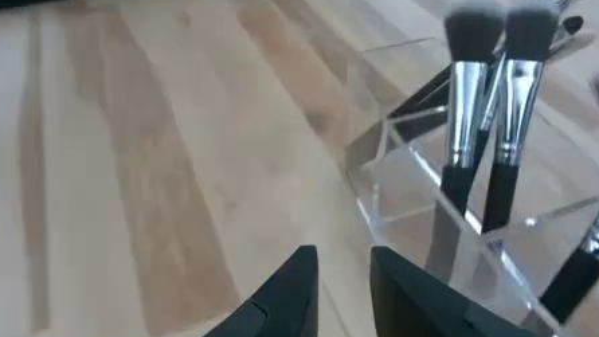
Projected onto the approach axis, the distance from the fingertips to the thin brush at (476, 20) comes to 9 centimetres.
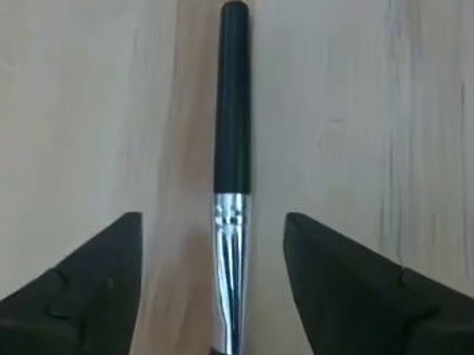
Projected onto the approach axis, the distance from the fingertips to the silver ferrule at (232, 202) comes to 3 centimetres.
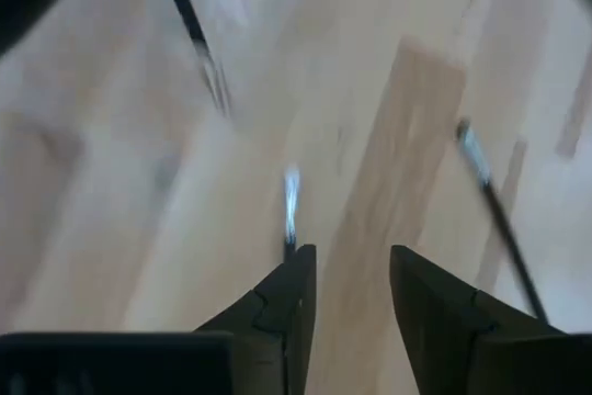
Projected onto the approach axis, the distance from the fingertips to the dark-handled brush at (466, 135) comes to 12 centimetres.
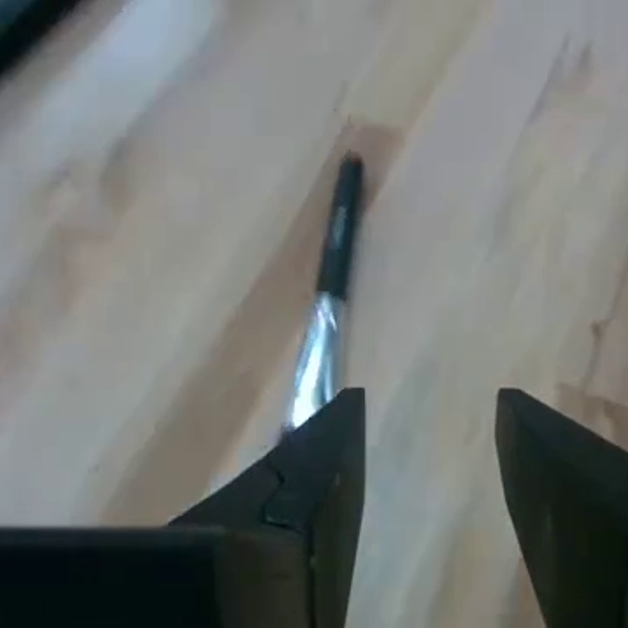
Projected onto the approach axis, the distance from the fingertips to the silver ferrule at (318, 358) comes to 9 centimetres.
